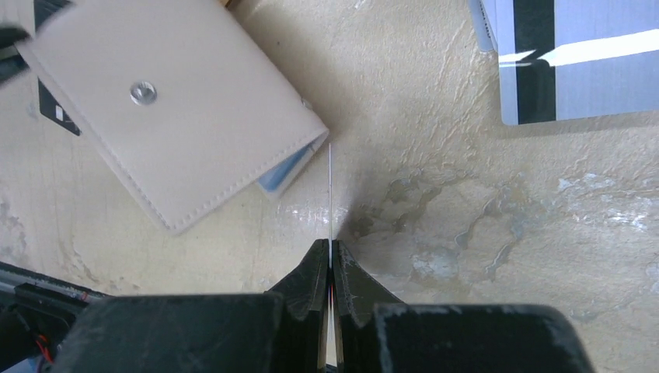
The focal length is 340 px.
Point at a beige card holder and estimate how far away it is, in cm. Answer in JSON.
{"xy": [190, 140], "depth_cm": 13.0}
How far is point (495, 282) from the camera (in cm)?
16.8
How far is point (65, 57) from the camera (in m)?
0.124
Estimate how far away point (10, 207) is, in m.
0.376
